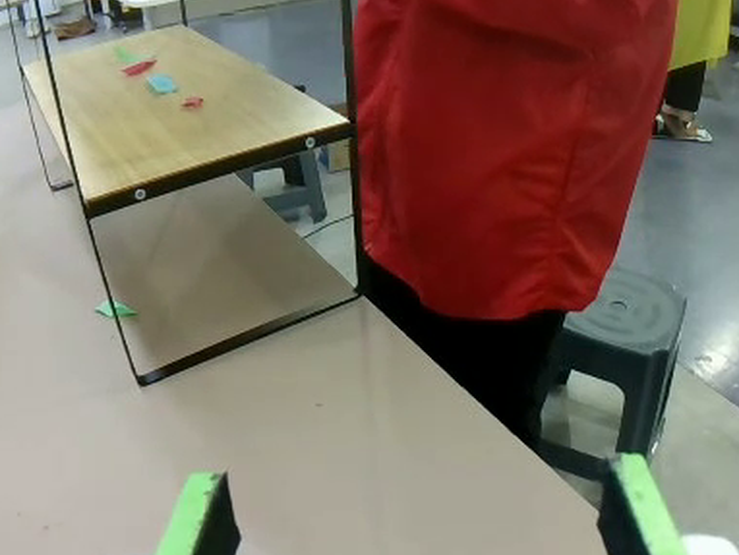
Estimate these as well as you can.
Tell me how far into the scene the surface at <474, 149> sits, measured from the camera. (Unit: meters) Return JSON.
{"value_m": 0.605}

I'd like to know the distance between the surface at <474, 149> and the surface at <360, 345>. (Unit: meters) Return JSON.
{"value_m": 0.201}

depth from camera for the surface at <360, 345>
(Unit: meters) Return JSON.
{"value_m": 0.553}

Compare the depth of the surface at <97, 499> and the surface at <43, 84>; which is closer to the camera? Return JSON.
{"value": "surface at <97, 499>"}

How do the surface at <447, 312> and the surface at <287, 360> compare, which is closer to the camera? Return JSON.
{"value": "surface at <287, 360>"}

